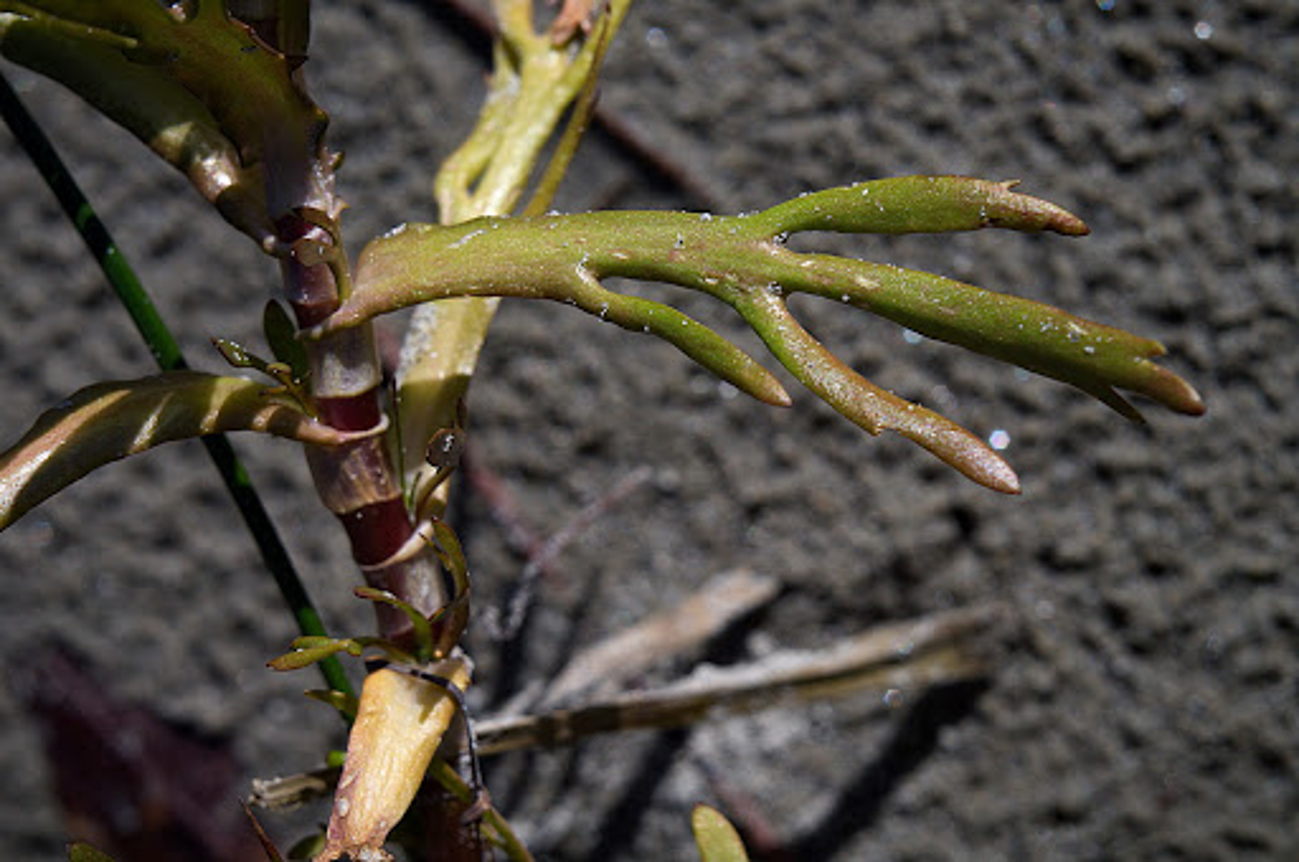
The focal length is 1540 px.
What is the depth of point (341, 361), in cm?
8.7
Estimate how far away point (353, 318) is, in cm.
8.5
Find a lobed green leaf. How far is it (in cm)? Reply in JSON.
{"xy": [770, 285], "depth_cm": 8.2}
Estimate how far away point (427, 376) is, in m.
0.09
